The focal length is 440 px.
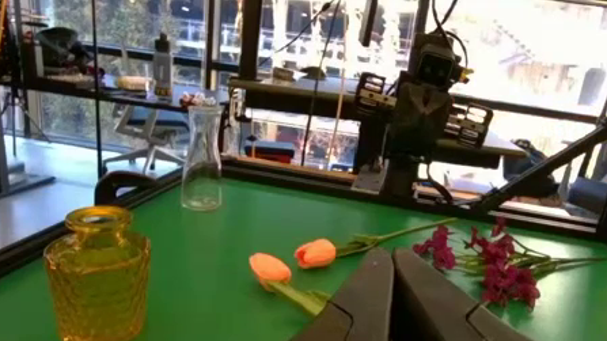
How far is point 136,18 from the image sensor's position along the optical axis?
144.74 inches

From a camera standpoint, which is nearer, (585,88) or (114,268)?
(114,268)

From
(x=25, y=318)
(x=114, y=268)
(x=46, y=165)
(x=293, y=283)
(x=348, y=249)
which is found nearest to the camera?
(x=114, y=268)

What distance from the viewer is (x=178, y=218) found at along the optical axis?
0.618 metres

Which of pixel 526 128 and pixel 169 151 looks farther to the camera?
pixel 169 151

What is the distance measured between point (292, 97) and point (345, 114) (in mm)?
139

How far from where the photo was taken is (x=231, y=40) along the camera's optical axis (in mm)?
3600

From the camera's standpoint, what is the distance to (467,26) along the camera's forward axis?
321.3 centimetres

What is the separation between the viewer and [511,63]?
10.479 ft

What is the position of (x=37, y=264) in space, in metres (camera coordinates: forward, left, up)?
(0.465, 0.265, -0.095)

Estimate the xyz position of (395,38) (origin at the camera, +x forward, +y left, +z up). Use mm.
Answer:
(3431, -731, 1028)

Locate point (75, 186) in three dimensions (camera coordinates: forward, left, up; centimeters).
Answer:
(316.2, 153.9, -11.6)

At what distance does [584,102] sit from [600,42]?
1.435 ft

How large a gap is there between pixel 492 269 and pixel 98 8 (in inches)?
155.25

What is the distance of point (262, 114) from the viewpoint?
141.2 centimetres

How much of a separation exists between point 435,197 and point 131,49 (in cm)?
351.8

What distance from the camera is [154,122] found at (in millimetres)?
3511

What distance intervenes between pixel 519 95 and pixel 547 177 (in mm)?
2830

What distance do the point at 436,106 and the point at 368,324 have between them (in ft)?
1.675

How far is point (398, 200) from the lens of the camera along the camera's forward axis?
756 millimetres

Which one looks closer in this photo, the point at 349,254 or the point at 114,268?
the point at 114,268

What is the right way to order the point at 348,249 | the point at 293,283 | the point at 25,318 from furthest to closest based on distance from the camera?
the point at 348,249
the point at 293,283
the point at 25,318

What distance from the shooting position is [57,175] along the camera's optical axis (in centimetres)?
332.7
